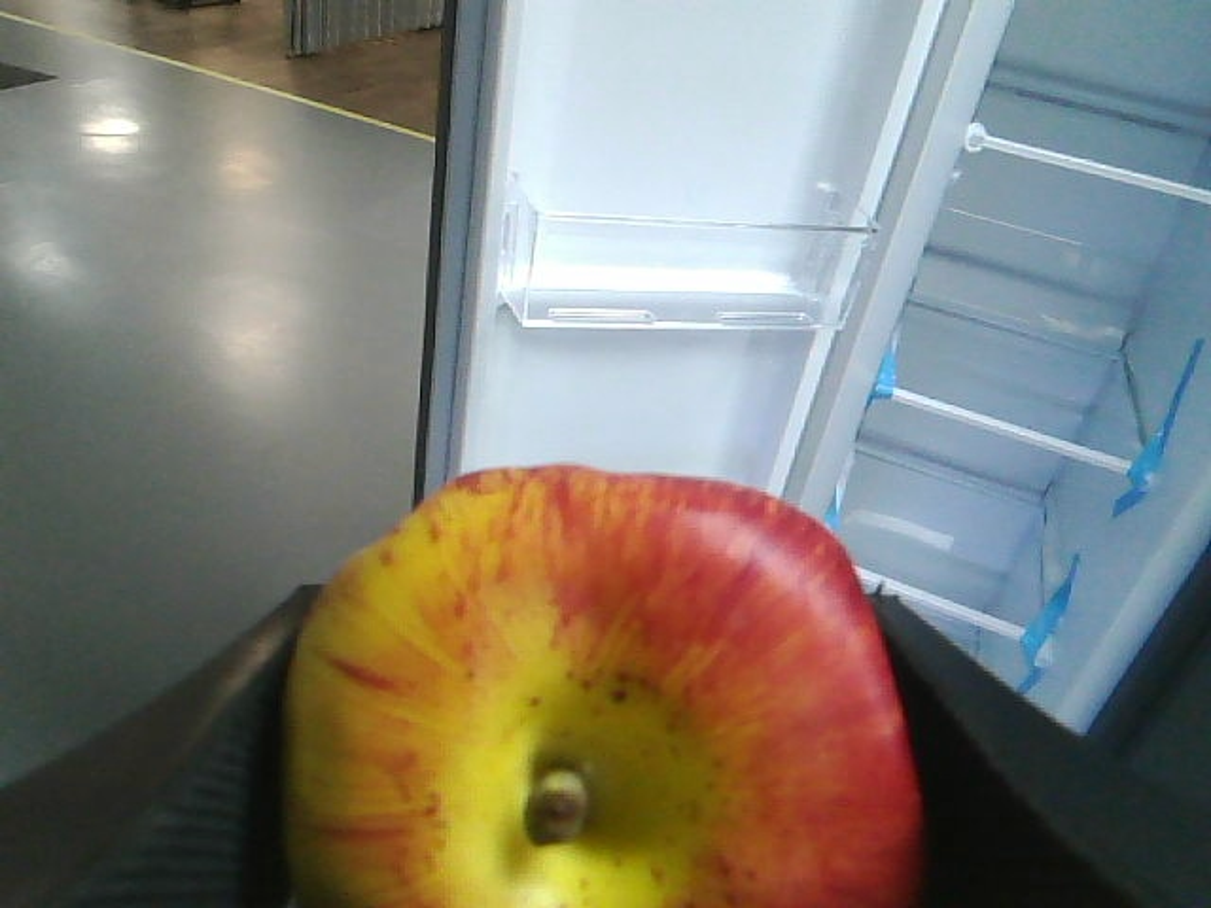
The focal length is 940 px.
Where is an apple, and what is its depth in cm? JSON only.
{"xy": [591, 689], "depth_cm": 8.9}
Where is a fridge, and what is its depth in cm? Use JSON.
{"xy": [863, 260], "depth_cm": 75.5}
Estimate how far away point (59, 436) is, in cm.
220.7
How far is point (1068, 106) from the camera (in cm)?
118.8
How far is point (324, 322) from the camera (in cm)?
284.9
